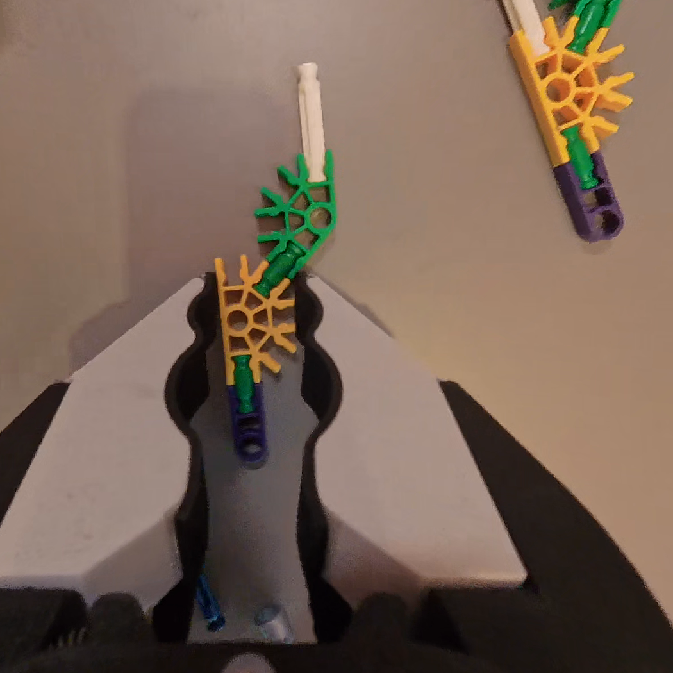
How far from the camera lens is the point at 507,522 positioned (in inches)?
2.94

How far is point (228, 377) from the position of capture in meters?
0.151

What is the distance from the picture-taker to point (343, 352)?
10.3 centimetres

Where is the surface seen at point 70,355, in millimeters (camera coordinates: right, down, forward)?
(-85, 6, 152)

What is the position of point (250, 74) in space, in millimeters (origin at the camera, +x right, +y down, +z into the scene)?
(-27, -77, 149)

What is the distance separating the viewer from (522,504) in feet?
0.254

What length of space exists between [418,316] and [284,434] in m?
0.054

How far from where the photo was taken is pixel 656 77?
0.516 ft

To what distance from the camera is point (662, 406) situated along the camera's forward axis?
16.5 cm

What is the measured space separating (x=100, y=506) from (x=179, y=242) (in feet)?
0.332

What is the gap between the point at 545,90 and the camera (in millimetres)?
149

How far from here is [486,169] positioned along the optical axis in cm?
15.6

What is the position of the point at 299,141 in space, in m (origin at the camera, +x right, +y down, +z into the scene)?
(-0.012, -0.058, 0.152)

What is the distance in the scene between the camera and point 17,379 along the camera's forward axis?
5.94 inches
